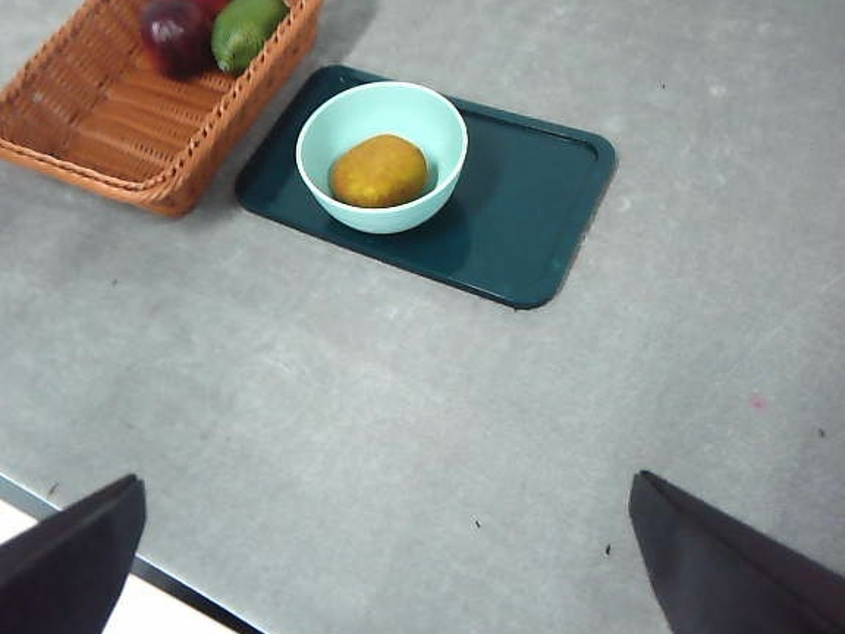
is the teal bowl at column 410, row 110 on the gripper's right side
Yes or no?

yes

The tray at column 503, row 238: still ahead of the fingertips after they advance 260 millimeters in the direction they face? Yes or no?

yes

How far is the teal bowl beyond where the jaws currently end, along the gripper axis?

417 millimeters

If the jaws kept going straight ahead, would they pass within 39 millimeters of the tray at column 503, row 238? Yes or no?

no

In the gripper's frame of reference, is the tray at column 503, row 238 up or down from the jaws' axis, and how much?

down: 36 millimeters

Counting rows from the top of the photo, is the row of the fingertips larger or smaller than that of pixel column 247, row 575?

smaller

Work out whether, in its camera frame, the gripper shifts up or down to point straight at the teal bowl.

up

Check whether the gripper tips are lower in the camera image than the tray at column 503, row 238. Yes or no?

yes

